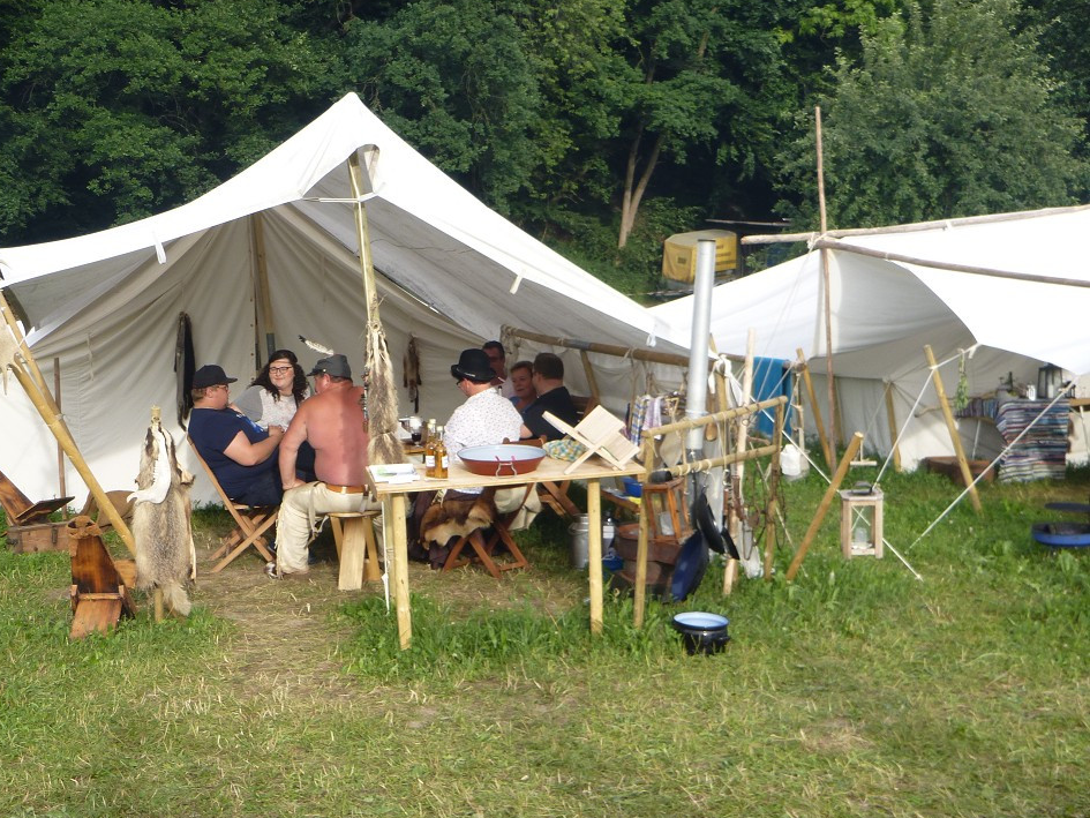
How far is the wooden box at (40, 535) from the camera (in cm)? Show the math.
Edges: (6, 539), (67, 536)
Actual span ~ 31.6 cm
Span in pixels = sqrt((67 - 6)**2 + (539 - 536)**2) = 61 px
Focal length ~ 1200 px
Distance = focal length * actual span / span in pixels = 1200 * 31.6 / 61 = 621.6 cm
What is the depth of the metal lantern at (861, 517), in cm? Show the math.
Edges: (860, 484), (861, 557)
Actual span ~ 32.9 cm
Span in pixels = sqrt((861 - 860)**2 + (557 - 484)**2) = 73 px
Distance = focal length * actual span / span in pixels = 1200 * 32.9 / 73 = 540.8 cm
